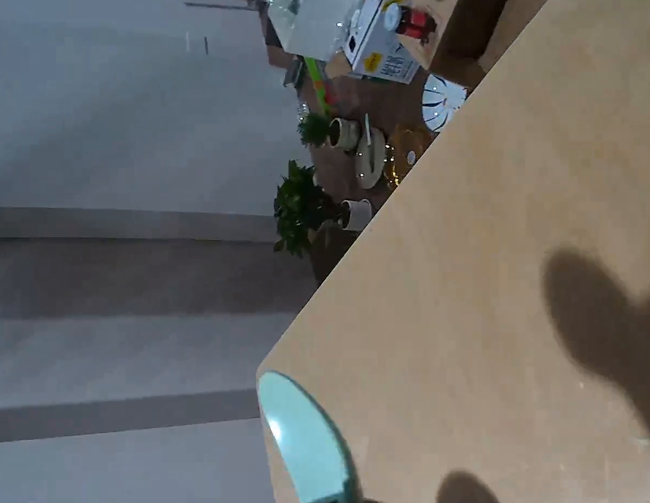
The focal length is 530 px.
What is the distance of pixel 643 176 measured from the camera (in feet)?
0.575

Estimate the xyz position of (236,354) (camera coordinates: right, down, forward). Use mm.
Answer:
(-335, 369, 1952)

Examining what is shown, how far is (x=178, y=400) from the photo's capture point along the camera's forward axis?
1782mm

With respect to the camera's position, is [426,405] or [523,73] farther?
[426,405]

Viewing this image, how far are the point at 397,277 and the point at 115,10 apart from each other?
2901 millimetres

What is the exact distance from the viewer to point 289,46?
1.702 metres

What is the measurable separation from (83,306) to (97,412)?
0.390m

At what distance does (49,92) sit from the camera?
81.65 inches

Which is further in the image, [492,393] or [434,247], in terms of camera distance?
[434,247]

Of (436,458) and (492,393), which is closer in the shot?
(492,393)

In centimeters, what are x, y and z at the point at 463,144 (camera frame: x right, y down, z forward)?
(6.7, -5.3, 26.4)

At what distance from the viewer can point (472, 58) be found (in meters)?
1.256

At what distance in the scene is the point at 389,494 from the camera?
1.002ft

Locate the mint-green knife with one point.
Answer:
(300, 437)

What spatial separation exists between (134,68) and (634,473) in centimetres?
249.0

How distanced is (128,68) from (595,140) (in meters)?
2.416

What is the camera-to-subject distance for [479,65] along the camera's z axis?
1.272 metres

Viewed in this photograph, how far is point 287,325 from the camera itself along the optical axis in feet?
6.880
